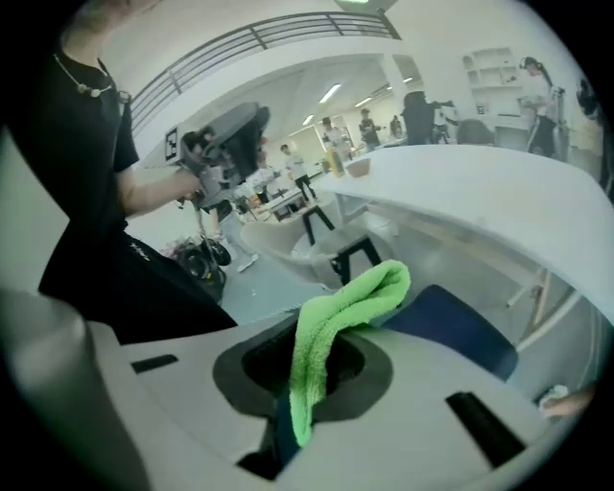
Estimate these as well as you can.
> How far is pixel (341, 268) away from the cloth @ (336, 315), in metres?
Just about 0.372 metres.
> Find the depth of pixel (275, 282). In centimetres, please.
Maybe 141.0 centimetres.
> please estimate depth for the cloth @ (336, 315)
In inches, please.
Its depth is about 3.0 inches.
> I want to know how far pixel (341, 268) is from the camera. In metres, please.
Roughly 0.436 metres from the viewpoint.
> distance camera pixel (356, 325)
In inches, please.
Maybe 3.0 inches.
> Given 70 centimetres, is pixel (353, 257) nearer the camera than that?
Yes
